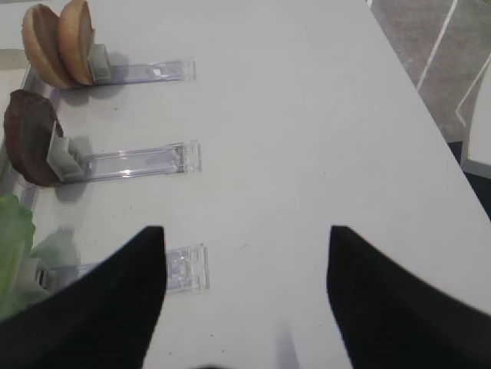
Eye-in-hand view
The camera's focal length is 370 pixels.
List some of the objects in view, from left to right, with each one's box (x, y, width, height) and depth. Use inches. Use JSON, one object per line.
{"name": "green toy lettuce", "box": [0, 194, 35, 126], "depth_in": 11.7}
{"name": "toy burger bun", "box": [21, 4, 56, 84], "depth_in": 15.9}
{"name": "clear plastic rail", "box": [51, 244, 159, 50], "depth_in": 13.1}
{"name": "toy burger bun", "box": [58, 0, 36, 85], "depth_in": 15.7}
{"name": "clear plastic rail", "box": [64, 141, 137, 43], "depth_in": 15.9}
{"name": "clear plastic rail", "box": [88, 44, 108, 41], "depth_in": 18.4}

